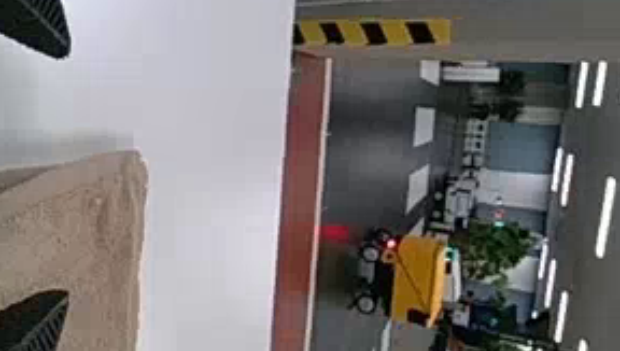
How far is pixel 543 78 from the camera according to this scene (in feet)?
41.182

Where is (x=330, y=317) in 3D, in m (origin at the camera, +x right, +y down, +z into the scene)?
(0.160, 1.197, 3.976)

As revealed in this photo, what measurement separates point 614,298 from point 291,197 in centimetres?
587.1

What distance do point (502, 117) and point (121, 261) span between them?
13.922 m

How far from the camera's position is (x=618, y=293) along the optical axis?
6.576 m

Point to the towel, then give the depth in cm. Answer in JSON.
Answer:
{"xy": [110, 229], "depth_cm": 26.9}

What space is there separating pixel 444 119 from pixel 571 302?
13.513ft

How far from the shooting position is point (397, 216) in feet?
20.179

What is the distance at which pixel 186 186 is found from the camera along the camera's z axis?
0.352 m

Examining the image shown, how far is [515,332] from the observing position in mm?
6170

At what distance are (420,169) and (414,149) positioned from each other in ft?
2.584

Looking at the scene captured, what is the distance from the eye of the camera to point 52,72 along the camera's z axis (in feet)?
0.754

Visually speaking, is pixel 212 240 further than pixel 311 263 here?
No

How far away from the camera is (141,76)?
0.952ft

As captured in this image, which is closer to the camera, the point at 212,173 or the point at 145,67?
the point at 145,67

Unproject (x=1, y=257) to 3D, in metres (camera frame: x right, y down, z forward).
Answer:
(-0.152, 0.041, 0.212)

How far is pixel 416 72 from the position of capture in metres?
6.290
